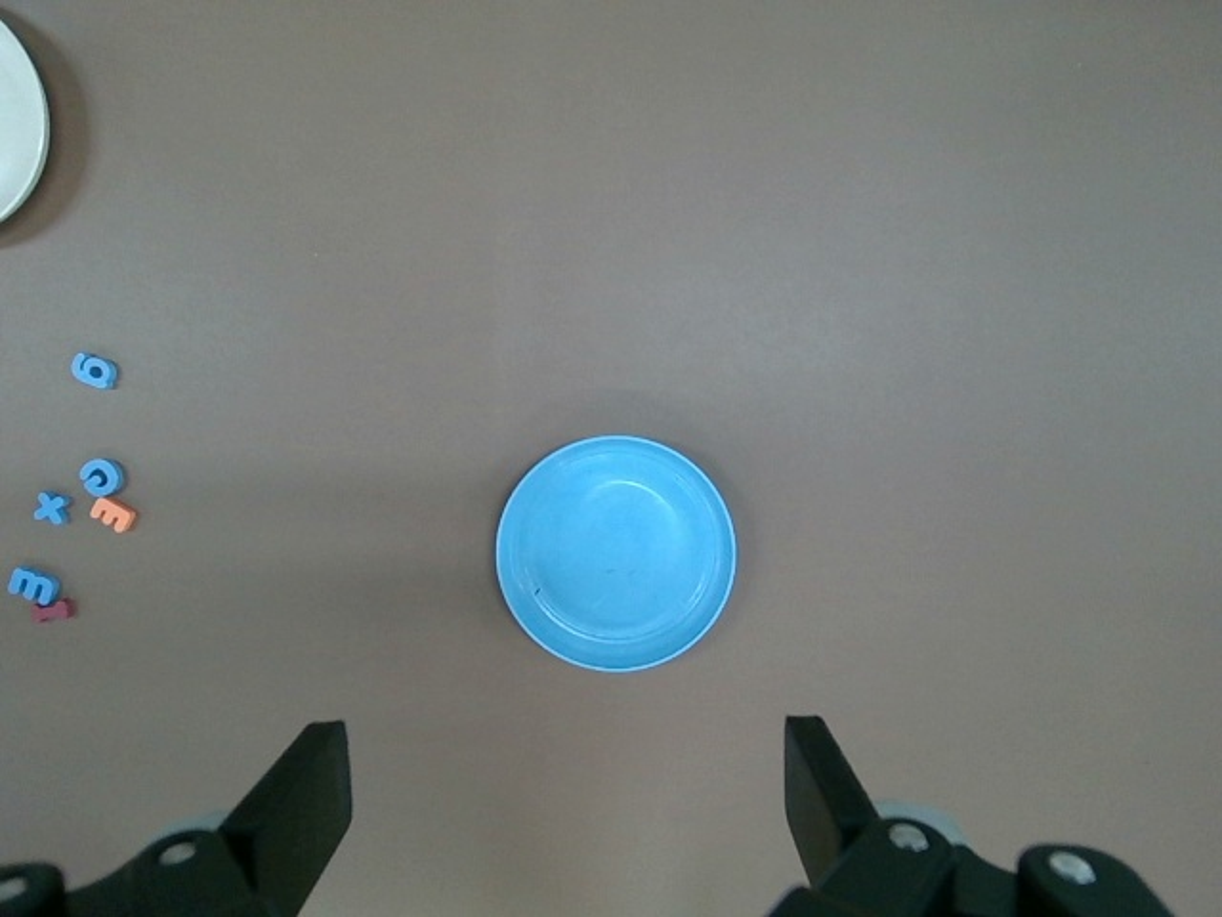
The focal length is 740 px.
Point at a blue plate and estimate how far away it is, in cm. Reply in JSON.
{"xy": [615, 553], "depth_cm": 62.4}
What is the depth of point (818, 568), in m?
0.626
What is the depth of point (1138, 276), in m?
0.598
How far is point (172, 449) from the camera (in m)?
0.629
